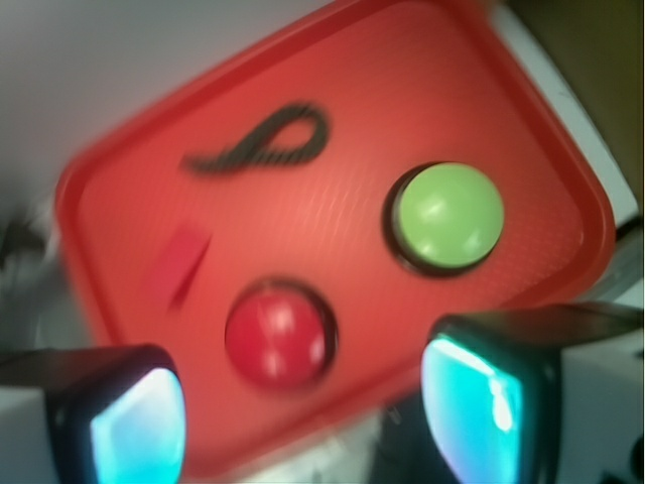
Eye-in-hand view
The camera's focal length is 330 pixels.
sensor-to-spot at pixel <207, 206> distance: 28.3 cm
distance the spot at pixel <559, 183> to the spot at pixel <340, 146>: 18.0 cm
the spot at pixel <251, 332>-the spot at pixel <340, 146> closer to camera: the spot at pixel <251, 332>
